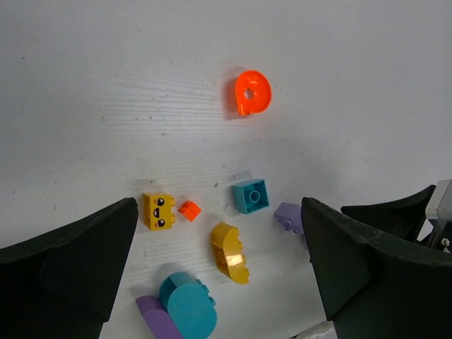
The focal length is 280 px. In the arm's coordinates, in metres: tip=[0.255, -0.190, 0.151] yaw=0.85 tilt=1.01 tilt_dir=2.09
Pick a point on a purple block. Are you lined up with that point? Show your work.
Purple block: at (159, 321)
Where the gripper would land if lowered vertically: (164, 195)
Offset right in the picture ≈ -0.003 m
Offset up in the picture ≈ -0.113 m
Picture right, in the arm's axes = (cos(yaw), sin(yaw)) = (cos(0.85), sin(0.85)) = (0.660, 0.751)
Picture up, in the arm's axes = (-sin(yaw), cos(yaw)) = (-0.751, 0.660)
Move = offset right · picture right + offset up · picture up = -0.003 · (0.660, 0.751) + (-0.113) · (-0.751, 0.660) = (0.083, -0.077) m
Target = tip + move = (0.255, -0.190) + (0.083, -0.077) = (0.338, -0.267) m
Length of the move = √(0.083² + (-0.077)²) = 0.113 m
Lined up (within 0.02 m)? 0.113 ≥ 0.02, so no
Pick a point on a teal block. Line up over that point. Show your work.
Teal block: at (250, 192)
Where the gripper would land if lowered vertically: (164, 195)
Offset right in the picture ≈ 0.096 m
Offset up in the picture ≈ 0.001 m
Picture right, in the arm's axes = (cos(yaw), sin(yaw)) = (cos(0.85), sin(0.85)) = (0.660, 0.751)
Picture up, in the arm's axes = (-sin(yaw), cos(yaw)) = (-0.751, 0.660)
Move = offset right · picture right + offset up · picture up = 0.096 · (0.660, 0.751) + 0.001 · (-0.751, 0.660) = (0.063, 0.073) m
Target = tip + move = (0.255, -0.190) + (0.063, 0.073) = (0.318, -0.117) m
Length of the move = √(0.063² + 0.073²) = 0.096 m
Lined up already (within 0.02 m)? 0.096 ≥ 0.02, so no
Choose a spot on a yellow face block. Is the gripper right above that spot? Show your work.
Yellow face block: at (159, 218)
Where the gripper would land if lowered vertically: (164, 195)
Offset right in the picture ≈ -0.005 m
Offset up in the picture ≈ -0.020 m
Picture right, in the arm's axes = (cos(yaw), sin(yaw)) = (cos(0.85), sin(0.85)) = (0.660, 0.751)
Picture up, in the arm's axes = (-sin(yaw), cos(yaw)) = (-0.751, 0.660)
Move = offset right · picture right + offset up · picture up = -0.005 · (0.660, 0.751) + (-0.020) · (-0.751, 0.660) = (0.012, -0.017) m
Target = tip + move = (0.255, -0.190) + (0.012, -0.017) = (0.267, -0.207) m
Length of the move = √(0.012² + (-0.017)²) = 0.021 m
Lined up (within 0.02 m)? 0.021 ≥ 0.02, so no
